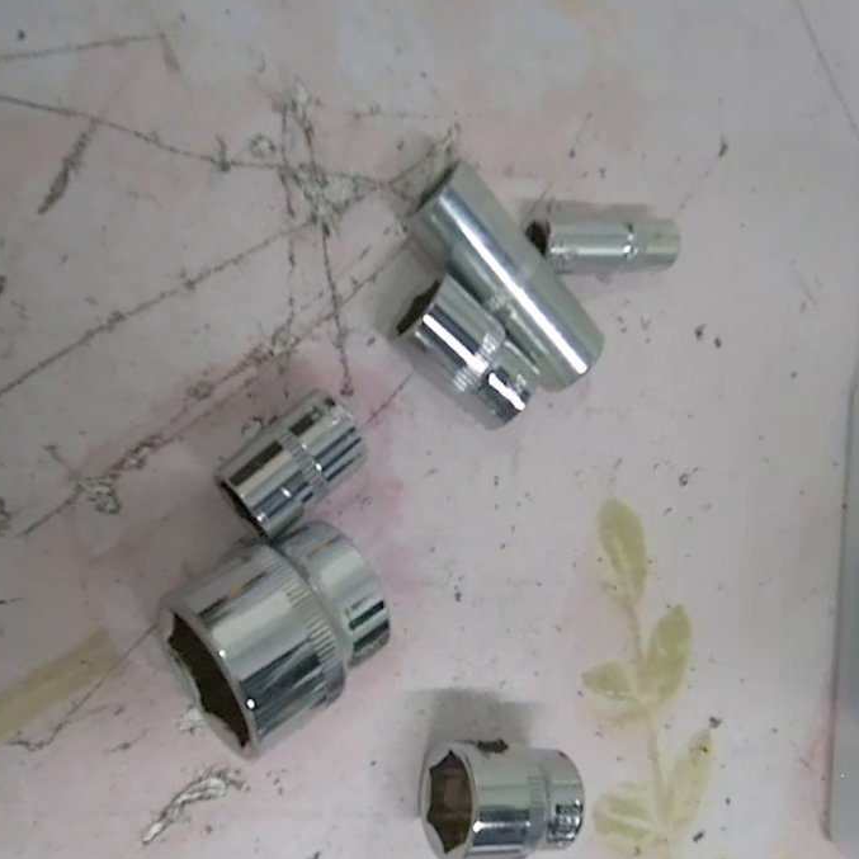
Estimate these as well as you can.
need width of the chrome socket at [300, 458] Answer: 0.016 metres wide.
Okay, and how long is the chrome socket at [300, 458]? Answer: Best guess, 0.027 metres.
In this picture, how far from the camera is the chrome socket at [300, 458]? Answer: 0.157 metres, roughly.
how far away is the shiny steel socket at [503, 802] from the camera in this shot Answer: Around 0.173 metres.
